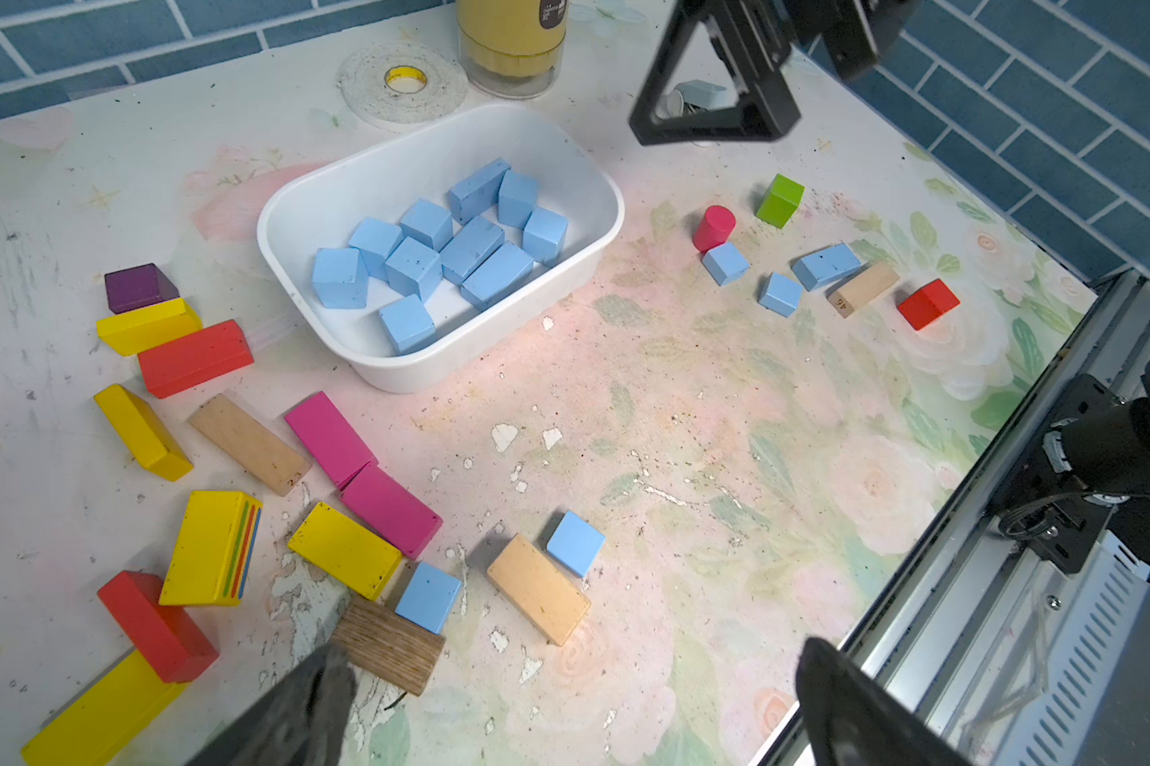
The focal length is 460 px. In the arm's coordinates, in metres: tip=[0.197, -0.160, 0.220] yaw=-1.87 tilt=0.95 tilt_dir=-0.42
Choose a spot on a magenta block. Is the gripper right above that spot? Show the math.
Magenta block: pixel (406, 523)
Where the gripper would land: (515, 638)
Gap right in the image ≈ -0.071 m
Gap up in the image ≈ 0.060 m
Image right, in the arm's axes = (cos(yaw), sin(yaw)) = (cos(-1.87), sin(-1.87)) = (-0.295, -0.956)
Image up, in the arm's axes = (-sin(yaw), cos(yaw)) = (0.956, -0.295)
Move = gap right · image right + gap up · image up = -0.071 · (-0.295, -0.956) + 0.060 · (0.956, -0.295) = (0.078, 0.050) m
Goal = tip + move = (0.197, -0.160) + (0.078, 0.050) = (0.275, -0.110) m
Distance to move = √(0.078² + 0.050²) = 0.093 m
Lined up (within 0.02 m)? 0.093 ≥ 0.02, so no
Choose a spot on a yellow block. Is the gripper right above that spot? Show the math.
Yellow block: pixel (130, 413)
Where the gripper would land: (515, 638)
Gap right in the image ≈ -0.239 m
Gap up in the image ≈ 0.116 m
Image right, in the arm's axes = (cos(yaw), sin(yaw)) = (cos(-1.87), sin(-1.87)) = (-0.295, -0.956)
Image up, in the arm's axes = (-sin(yaw), cos(yaw)) = (0.956, -0.295)
Move = gap right · image right + gap up · image up = -0.239 · (-0.295, -0.956) + 0.116 · (0.956, -0.295) = (0.181, 0.194) m
Goal = tip + move = (0.197, -0.160) + (0.181, 0.194) = (0.378, 0.034) m
Distance to move = √(0.181² + 0.194²) = 0.265 m
Lined up (within 0.02 m)? 0.265 ≥ 0.02, so no
